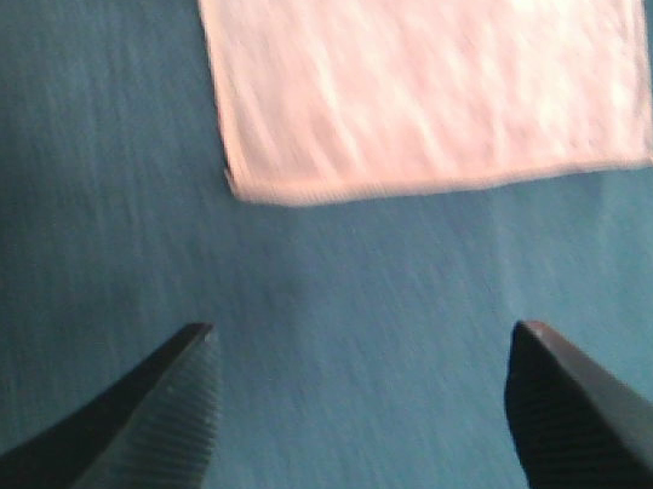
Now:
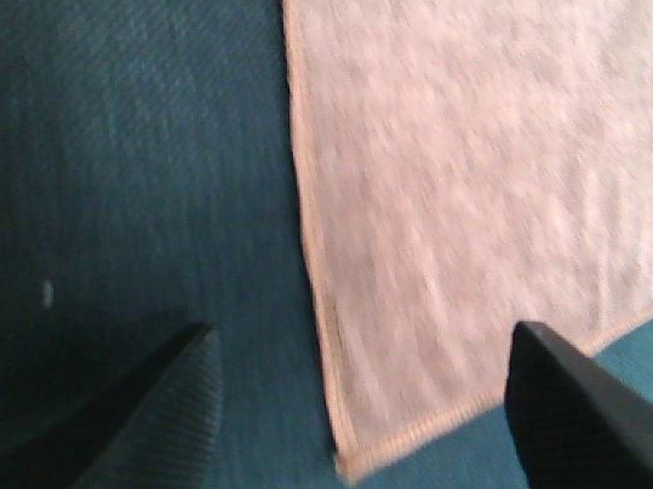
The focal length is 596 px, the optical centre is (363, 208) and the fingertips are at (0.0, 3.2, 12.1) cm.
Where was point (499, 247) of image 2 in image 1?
[391, 64]
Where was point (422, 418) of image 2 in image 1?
[312, 174]
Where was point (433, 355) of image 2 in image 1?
[323, 130]
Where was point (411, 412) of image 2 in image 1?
[302, 168]
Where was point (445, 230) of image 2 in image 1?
[337, 33]
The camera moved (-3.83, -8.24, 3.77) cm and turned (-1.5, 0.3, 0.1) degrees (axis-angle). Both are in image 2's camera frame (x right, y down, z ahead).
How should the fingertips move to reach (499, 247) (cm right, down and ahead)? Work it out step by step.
Match in image 1: (391, 64)
Lens distortion: small
Corrected for the turn = (391, 64) rotated by (1.5, -0.3, -0.1) degrees = (388, 47)
Shift in y = 47 - 247 = -200 px
Pixels from centre = 47 - 208 = -161 px
Depth = (focal length * move down - pixels from centre * move ahead) / shift = (596 * (-8.24) - (-161) * 3.77) / (-200) = (-4911.04 - (-606.97)) / (-200) = -4304.07 / (-200) = 21.5 cm
Right of the camera = (x - centre x) * depth / focal length = (499 - 363) * 21.5 / 596 = 4.9 cm
Down from the camera = (y - centre y) * depth / focal length = (247 - 208) * 21.5 / 596 = 1.4 cm
From the fingertips = (right, down, depth) - fingertips = (4.9, 1.4, 21.5) - (0.0, 3.2, 12.1) = (4.9, -1.8, 9.4) cm
Is that point where the fingertips would close? no
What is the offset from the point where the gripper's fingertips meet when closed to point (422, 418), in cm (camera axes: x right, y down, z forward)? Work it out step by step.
Match in image 1: (312, 174)
Lens distortion: small
Corrected for the turn = (312, 174) rotated by (1.5, -0.3, -0.1) degrees = (309, 158)
Shift in y = 158 - 418 = -260 px
Pixels from centre = 158 - 208 = -50 px
Depth = (focal length * move down - pixels from centre * move ahead) / shift = (596 * (-8.24) - (-50) * 3.77) / (-260) = (-4911.04 - (-188.5)) / (-260) = -4722.54 / (-260) = 18.2 cm
Right of the camera = (x - centre x) * depth / focal length = (422 - 363) * 18.2 / 596 = 1.8 cm
Down from the camera = (y - centre y) * depth / focal length = (418 - 208) * 18.2 / 596 = 6.4 cm
From the fingertips = (right, down, depth) - fingertips = (1.8, 6.4, 18.2) - (0.0, 3.2, 12.1) = (1.8, 3.2, 6.1) cm
Is that point where the fingertips would close? no
